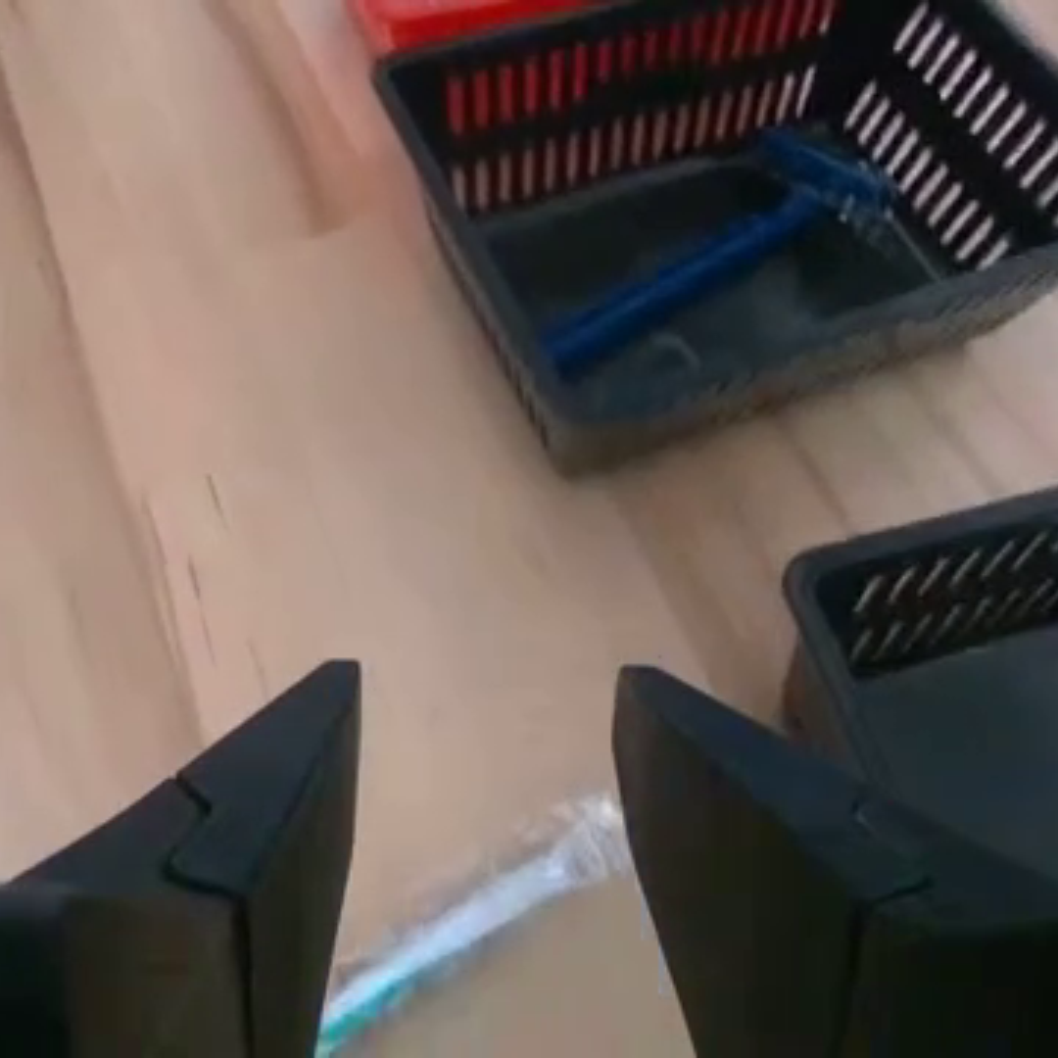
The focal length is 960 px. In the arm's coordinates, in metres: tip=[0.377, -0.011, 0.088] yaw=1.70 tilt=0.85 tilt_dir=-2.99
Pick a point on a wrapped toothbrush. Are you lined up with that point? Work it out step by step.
Wrapped toothbrush: pixel (468, 927)
Spot straight below the gripper: (482, 857)
Error right in the image ≈ -0.004 m
Error up in the image ≈ -0.014 m
Image right, in the arm's axes = (cos(yaw), sin(yaw)) = (cos(1.70), sin(1.70)) = (-0.129, 0.992)
Image up, in the arm's axes = (-sin(yaw), cos(yaw)) = (-0.992, -0.129)
Move = error right · image right + error up · image up = -0.004 · (-0.129, 0.992) + (-0.014) · (-0.992, -0.129) = (0.014, -0.002) m
Target = tip + move = (0.377, -0.011) + (0.014, -0.002) = (0.391, -0.013) m
Distance to move = √(0.014² + (-0.002)²) = 0.014 m
Lined up (within 0.02 m)? 0.014 < 0.02, so yes
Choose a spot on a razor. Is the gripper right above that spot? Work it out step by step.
Razor: pixel (703, 263)
Spot straight below the gripper: (482, 857)
Error right in the image ≈ 0.063 m
Error up in the image ≈ 0.150 m
Image right, in the arm's axes = (cos(yaw), sin(yaw)) = (cos(1.70), sin(1.70)) = (-0.129, 0.992)
Image up, in the arm's axes = (-sin(yaw), cos(yaw)) = (-0.992, -0.129)
Move = error right · image right + error up · image up = 0.063 · (-0.129, 0.992) + 0.150 · (-0.992, -0.129) = (-0.157, 0.043) m
Target = tip + move = (0.377, -0.011) + (-0.157, 0.043) = (0.220, 0.032) m
Distance to move = √((-0.157)² + 0.043²) = 0.163 m
Lined up (within 0.02 m)? 0.163 ≥ 0.02, so no
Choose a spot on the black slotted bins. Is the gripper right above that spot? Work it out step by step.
Black slotted bins: pixel (1012, 204)
Spot straight below the gripper: (482, 857)
Error right in the image ≈ 0.137 m
Error up in the image ≈ 0.153 m
Image right, in the arm's axes = (cos(yaw), sin(yaw)) = (cos(1.70), sin(1.70)) = (-0.129, 0.992)
Image up, in the arm's axes = (-sin(yaw), cos(yaw)) = (-0.992, -0.129)
Move = error right · image right + error up · image up = 0.137 · (-0.129, 0.992) + 0.153 · (-0.992, -0.129) = (-0.169, 0.116) m
Target = tip + move = (0.377, -0.011) + (-0.169, 0.116) = (0.208, 0.105) m
Distance to move = √((-0.169)² + 0.116²) = 0.205 m
Lined up (within 0.02 m)? 0.205 ≥ 0.02, so no
